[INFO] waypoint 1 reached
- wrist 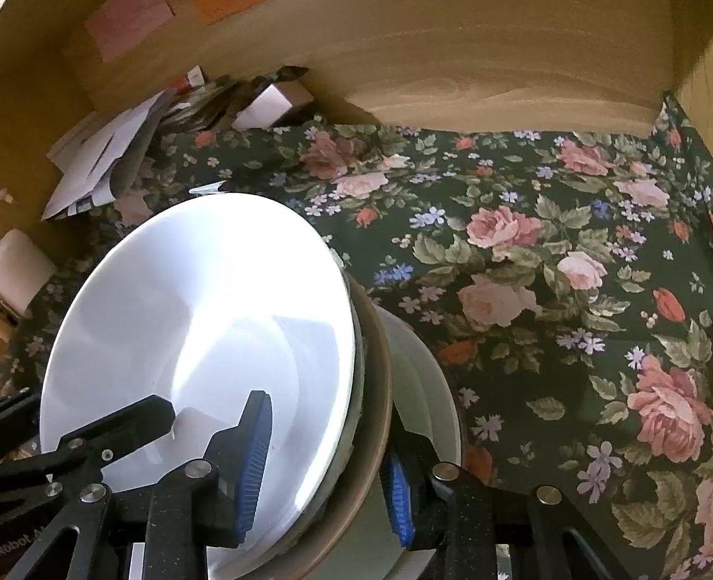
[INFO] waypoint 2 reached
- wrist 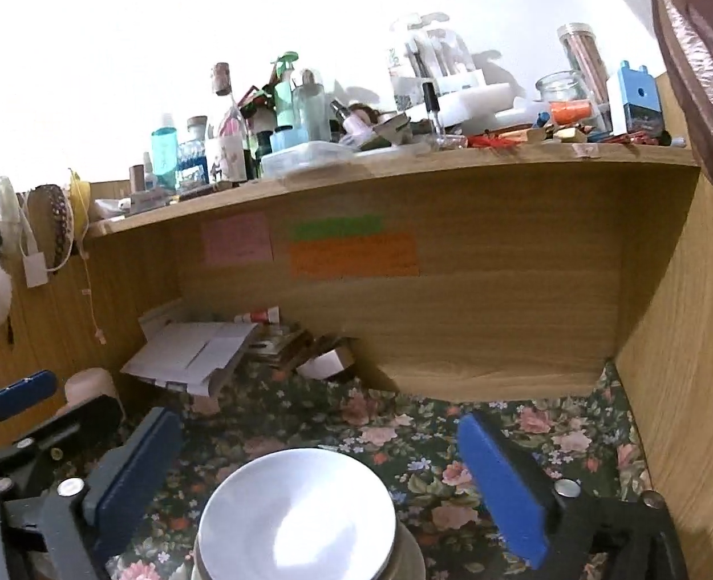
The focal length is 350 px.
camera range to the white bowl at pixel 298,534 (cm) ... 24
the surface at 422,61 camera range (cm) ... 39
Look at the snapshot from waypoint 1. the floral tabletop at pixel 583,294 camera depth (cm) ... 19
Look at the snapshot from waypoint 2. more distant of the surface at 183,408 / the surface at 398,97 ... surface at 183,408
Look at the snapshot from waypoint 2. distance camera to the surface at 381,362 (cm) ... 56
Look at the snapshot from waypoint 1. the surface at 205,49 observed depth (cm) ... 33
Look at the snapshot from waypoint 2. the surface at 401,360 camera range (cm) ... 55
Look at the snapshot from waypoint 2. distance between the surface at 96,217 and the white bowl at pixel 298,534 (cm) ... 50
